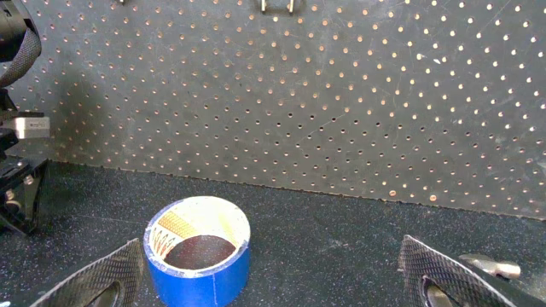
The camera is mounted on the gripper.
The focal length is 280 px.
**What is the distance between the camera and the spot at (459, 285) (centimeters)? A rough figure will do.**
Approx. 7 cm

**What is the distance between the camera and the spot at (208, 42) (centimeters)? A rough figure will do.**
Approx. 31 cm

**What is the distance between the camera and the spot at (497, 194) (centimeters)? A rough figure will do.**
Approx. 35 cm

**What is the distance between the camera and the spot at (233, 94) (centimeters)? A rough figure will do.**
Approx. 33 cm

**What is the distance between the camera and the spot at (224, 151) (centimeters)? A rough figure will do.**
Approx. 37 cm

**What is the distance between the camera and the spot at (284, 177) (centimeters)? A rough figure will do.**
Approx. 37 cm

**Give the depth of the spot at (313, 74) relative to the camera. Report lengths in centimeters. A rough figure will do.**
Approx. 31 cm

